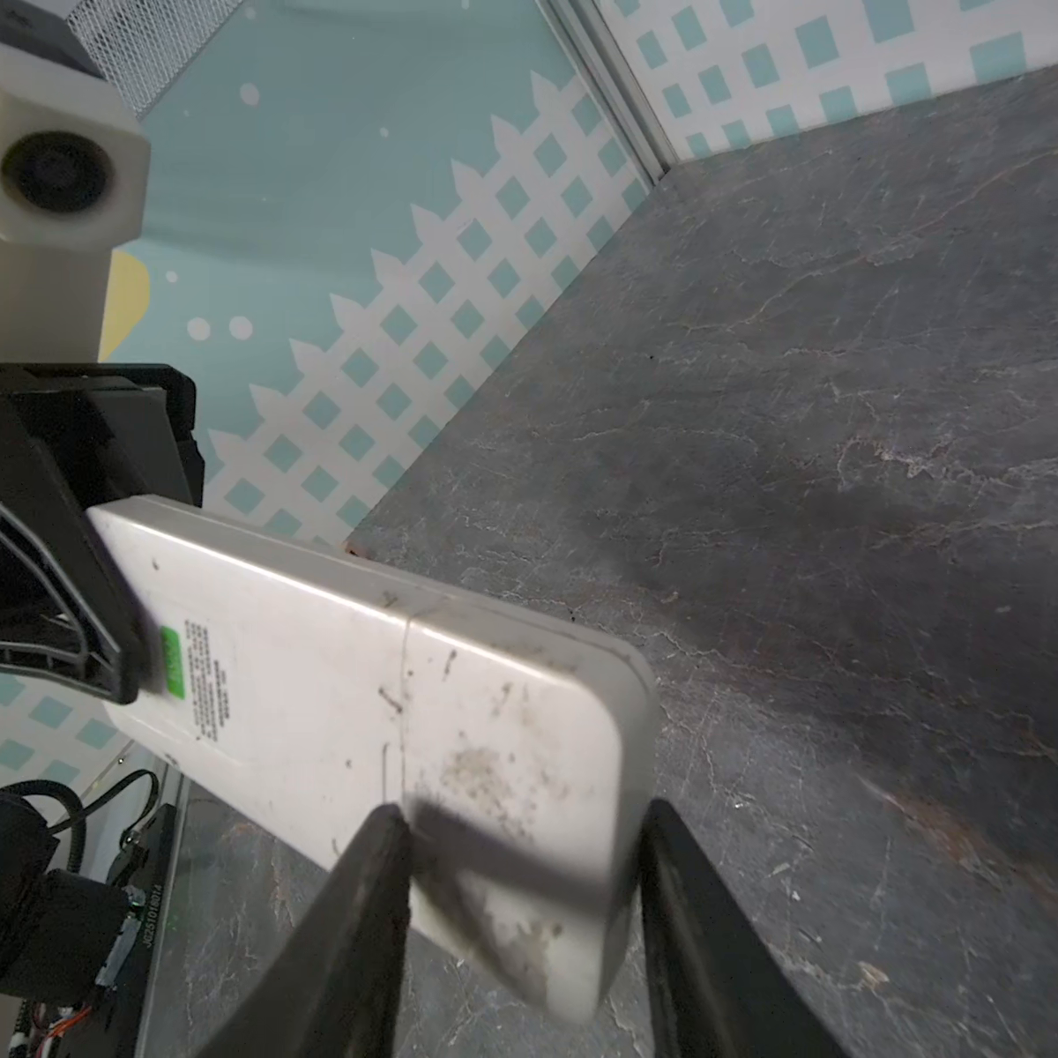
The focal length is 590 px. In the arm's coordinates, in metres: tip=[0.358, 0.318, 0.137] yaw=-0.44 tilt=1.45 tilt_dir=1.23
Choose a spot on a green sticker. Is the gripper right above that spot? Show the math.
Green sticker: at (172, 641)
Spot straight below the gripper: (519, 844)
Offset right in the picture ≈ -0.056 m
Offset up in the picture ≈ 0.040 m
Picture right, in the arm's axes = (cos(yaw), sin(yaw)) = (cos(-0.44), sin(-0.44)) = (0.905, -0.426)
Picture up, in the arm's axes = (-sin(yaw), cos(yaw)) = (0.426, 0.905)
Move = offset right × picture right + offset up × picture up = -0.056 × (0.905, -0.426) + 0.040 × (0.426, 0.905) = (-0.034, 0.060) m
Target = tip + move = (0.358, 0.318) + (-0.034, 0.060) = (0.324, 0.378) m
Distance to move = √((-0.034)² + 0.060²) = 0.069 m
Lined up (within 0.02 m)? 0.069 ≥ 0.02, so no
